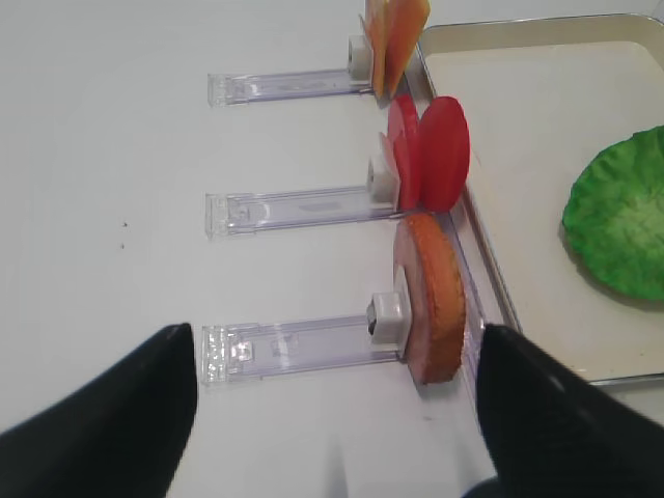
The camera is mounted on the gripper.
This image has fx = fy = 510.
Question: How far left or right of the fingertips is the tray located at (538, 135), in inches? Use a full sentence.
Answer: To be in line with the tray located at (538, 135), the fingertips should slide 7.0 inches to the right.

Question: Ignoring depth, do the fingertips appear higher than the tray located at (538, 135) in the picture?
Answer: No.

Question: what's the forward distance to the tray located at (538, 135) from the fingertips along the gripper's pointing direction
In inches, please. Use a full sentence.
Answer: Along the tool axis, the tray located at (538, 135) sits beyond the tool tip by 13.0 inches.

